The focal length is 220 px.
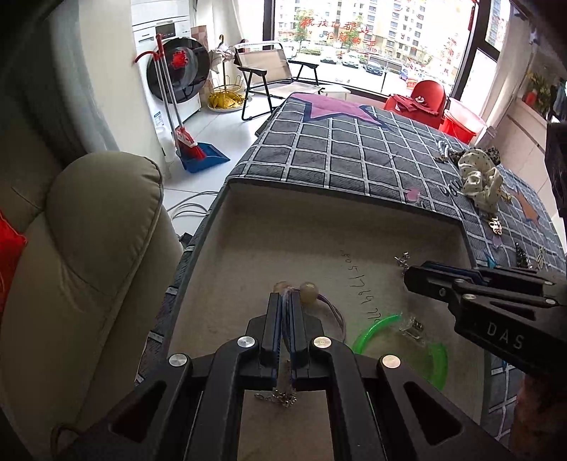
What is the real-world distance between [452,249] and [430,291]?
0.075m

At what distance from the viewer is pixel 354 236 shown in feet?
0.560

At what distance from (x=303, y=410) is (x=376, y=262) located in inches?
4.70

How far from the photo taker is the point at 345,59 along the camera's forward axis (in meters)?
1.470

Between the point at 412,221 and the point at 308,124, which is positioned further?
the point at 308,124

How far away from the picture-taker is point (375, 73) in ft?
4.858

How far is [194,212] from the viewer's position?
0.929 meters

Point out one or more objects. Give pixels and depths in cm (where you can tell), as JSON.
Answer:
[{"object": "silver chain", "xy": [403, 258]}, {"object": "lilac beaded hair tie", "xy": [307, 291]}, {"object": "green bangle", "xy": [376, 328]}, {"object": "shallow beige box", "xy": [247, 212], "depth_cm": 17.1}, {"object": "dotted cream scrunchie", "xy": [479, 177]}]

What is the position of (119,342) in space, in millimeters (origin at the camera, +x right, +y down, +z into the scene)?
(-308, 202, 284)

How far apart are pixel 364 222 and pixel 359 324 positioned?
79mm

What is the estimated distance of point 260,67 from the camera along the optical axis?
3.829ft

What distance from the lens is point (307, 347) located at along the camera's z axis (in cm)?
7.6

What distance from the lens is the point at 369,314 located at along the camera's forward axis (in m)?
0.136

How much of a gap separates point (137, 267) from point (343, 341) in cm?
34.5

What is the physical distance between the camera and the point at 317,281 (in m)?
0.150

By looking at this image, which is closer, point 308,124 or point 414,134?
point 308,124

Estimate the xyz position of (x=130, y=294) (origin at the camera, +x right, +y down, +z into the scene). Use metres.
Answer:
(-0.275, 0.110, 0.311)

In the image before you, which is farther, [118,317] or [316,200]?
[118,317]
